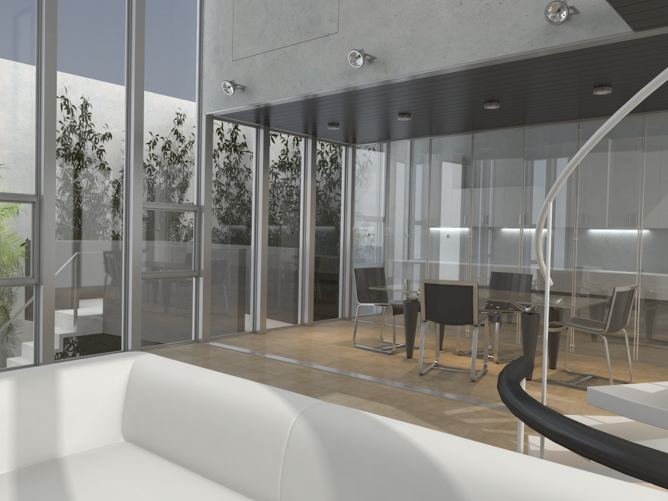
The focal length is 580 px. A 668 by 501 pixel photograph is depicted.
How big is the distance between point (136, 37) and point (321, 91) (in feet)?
6.95

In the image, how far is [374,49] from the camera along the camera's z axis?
5.16 m

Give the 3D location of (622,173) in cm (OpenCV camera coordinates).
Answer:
(319, -85, 640)

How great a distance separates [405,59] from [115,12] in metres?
3.16

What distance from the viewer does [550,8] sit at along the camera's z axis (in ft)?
12.9

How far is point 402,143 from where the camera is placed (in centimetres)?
825

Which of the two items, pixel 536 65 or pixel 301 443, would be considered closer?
pixel 301 443

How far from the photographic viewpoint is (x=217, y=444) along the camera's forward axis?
2177 millimetres

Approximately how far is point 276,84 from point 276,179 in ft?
6.53

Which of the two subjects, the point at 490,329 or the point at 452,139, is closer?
the point at 490,329

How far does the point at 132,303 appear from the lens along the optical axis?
6.12m

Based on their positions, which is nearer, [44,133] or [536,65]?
[536,65]

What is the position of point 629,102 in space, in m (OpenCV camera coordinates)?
(0.96, -0.48, 1.89)

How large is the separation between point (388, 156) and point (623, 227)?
3324 mm

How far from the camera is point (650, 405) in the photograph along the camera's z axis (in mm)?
1827

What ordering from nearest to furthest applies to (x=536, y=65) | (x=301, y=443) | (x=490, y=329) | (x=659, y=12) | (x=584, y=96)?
(x=301, y=443)
(x=659, y=12)
(x=536, y=65)
(x=584, y=96)
(x=490, y=329)

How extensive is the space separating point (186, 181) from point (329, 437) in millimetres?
5309

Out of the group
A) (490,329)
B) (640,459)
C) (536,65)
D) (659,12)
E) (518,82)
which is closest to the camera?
(640,459)

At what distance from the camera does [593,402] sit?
79.3 inches

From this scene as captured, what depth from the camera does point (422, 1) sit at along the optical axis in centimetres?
484

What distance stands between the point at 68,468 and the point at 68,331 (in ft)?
12.6

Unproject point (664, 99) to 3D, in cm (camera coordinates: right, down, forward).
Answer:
(320, -146, 560)

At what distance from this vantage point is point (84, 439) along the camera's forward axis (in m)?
2.48
